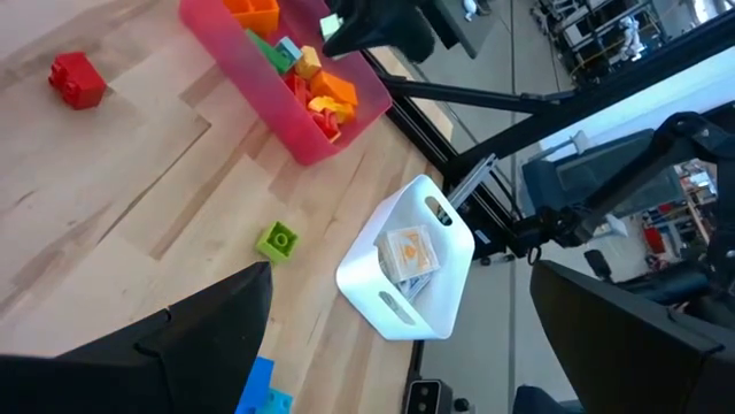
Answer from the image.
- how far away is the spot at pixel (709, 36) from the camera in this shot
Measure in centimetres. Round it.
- Roughly 47 cm
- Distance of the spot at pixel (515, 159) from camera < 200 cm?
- No
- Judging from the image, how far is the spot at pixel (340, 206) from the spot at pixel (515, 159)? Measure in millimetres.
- Roughly 3381 mm
